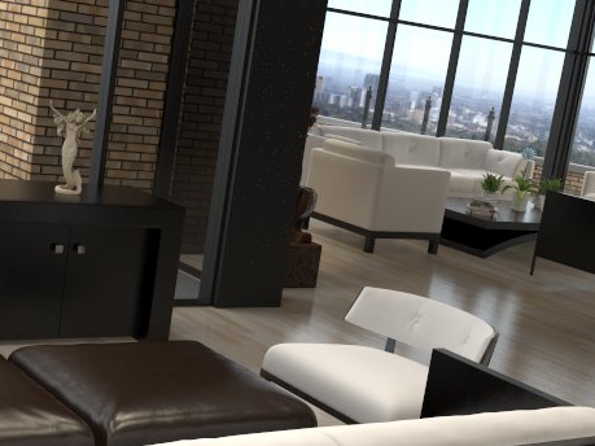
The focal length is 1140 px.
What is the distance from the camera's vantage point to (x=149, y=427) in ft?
11.5

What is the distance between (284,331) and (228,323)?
329 mm

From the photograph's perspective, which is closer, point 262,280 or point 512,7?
point 262,280

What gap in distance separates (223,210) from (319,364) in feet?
8.40

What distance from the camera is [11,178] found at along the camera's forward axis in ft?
20.0

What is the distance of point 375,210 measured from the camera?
31.8ft

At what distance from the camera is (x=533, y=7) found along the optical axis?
13790 millimetres

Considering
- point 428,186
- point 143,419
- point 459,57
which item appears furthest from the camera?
point 459,57

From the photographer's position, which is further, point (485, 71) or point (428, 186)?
point (485, 71)

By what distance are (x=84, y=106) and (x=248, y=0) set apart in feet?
3.91

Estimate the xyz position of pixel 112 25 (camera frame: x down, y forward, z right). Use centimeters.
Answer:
(-108, 626, -101)

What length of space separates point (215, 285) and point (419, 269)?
9.29 feet

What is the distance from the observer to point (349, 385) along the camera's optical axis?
4.30 metres

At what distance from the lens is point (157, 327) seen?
5910mm

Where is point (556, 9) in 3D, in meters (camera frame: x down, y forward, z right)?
(-2.56, 14.04, 3.11)

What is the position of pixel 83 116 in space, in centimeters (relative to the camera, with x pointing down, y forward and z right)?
(-53, 570, -107)

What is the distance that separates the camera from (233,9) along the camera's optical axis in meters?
6.70

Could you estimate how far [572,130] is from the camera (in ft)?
47.5

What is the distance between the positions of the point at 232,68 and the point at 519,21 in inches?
302

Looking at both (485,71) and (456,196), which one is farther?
(485,71)

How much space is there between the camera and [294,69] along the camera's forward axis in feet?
22.7

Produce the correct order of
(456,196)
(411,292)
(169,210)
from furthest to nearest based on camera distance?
1. (456,196)
2. (411,292)
3. (169,210)

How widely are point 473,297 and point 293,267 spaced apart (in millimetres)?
1523
